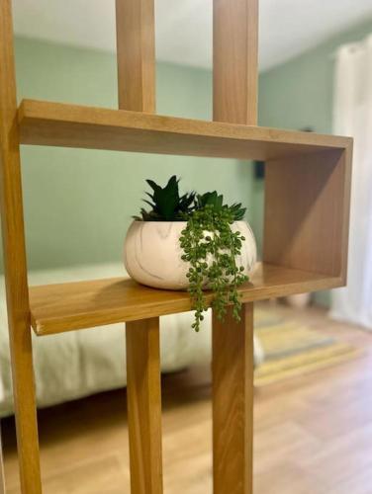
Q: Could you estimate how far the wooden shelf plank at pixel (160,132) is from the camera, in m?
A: It's about 0.700 m away.
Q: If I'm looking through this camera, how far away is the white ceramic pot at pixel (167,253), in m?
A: About 0.739 m from the camera.
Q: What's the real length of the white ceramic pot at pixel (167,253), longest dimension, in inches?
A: 7.2 in end to end.
